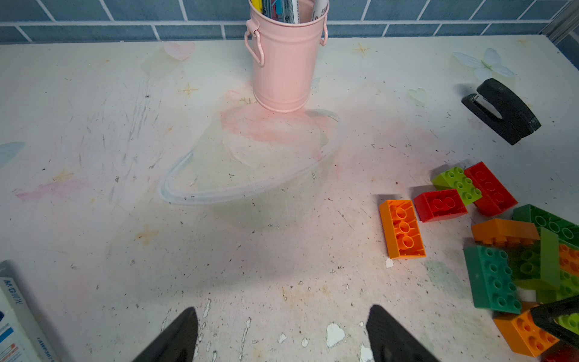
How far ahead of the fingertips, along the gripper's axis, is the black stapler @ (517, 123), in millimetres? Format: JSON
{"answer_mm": 258}
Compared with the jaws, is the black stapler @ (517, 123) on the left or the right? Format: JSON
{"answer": "right"}
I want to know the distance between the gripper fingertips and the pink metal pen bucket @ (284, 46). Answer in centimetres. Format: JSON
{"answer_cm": 25.0}
